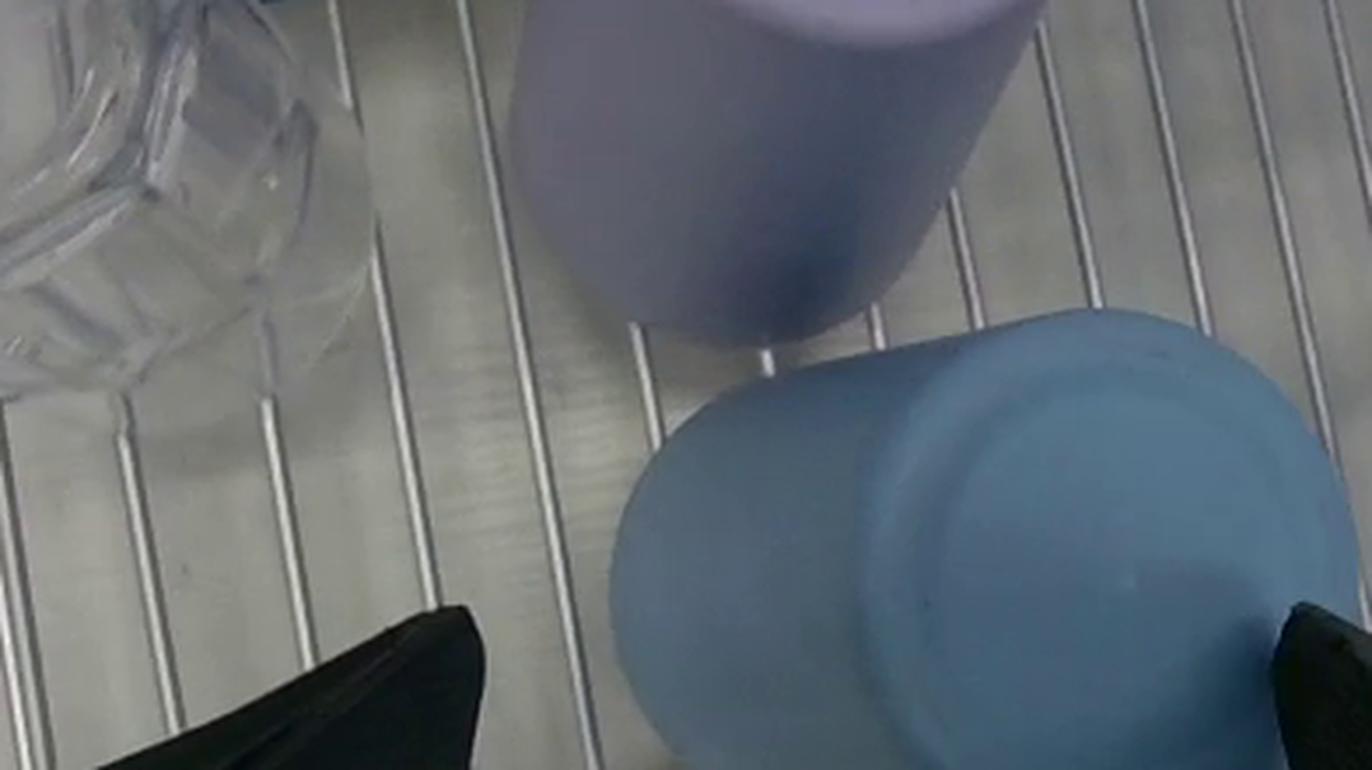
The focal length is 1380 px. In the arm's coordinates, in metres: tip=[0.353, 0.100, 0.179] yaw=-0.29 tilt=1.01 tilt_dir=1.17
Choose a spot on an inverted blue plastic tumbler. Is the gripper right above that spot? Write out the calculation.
Inverted blue plastic tumbler: pixel (978, 575)
Where the gripper would land: (869, 621)
Offset right in the image ≈ 0.011 m
Offset up in the image ≈ 0.005 m
Image right, in the arm's axes = (cos(yaw), sin(yaw)) = (cos(-0.29), sin(-0.29)) = (0.958, -0.286)
Image up, in the arm's axes = (-sin(yaw), cos(yaw)) = (0.286, 0.958)
Move = offset right * image right + offset up * image up = 0.011 * (0.958, -0.286) + 0.005 * (0.286, 0.958) = (0.012, 0.002) m
Goal = tip + move = (0.353, 0.100) + (0.012, 0.002) = (0.365, 0.102) m
Distance to move = sqrt(0.012^2 + 0.002^2) = 0.012 m
Lined up (within 0.02 m)? 0.012 < 0.02, so yes
